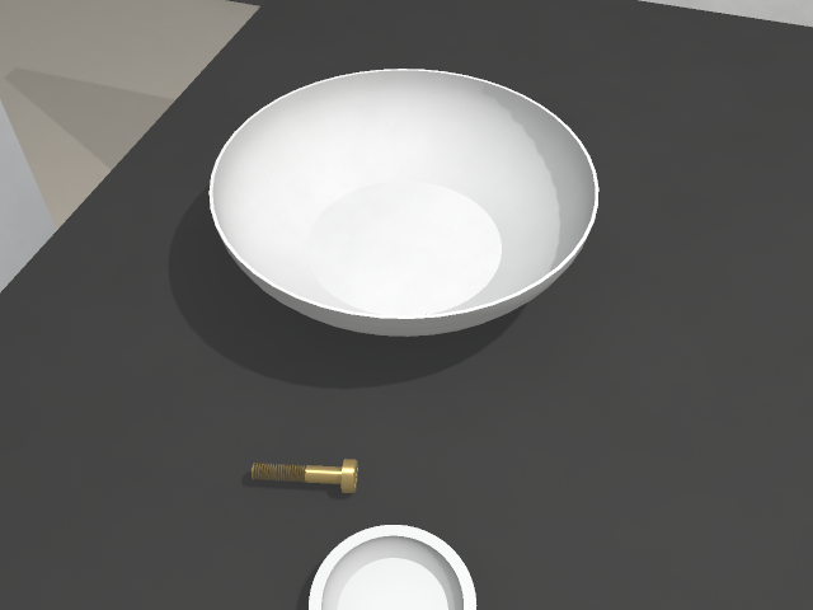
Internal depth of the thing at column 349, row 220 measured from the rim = 0.039m
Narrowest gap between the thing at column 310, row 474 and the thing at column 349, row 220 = 0.045m
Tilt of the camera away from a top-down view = 42 deg
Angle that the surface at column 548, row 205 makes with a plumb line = 48 deg
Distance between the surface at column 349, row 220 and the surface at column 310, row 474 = 0.135m
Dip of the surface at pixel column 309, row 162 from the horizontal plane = 41 deg
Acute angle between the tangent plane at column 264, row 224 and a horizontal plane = 40 deg
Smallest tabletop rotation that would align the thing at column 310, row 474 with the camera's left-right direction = 3 deg
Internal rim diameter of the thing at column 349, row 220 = 0.155m
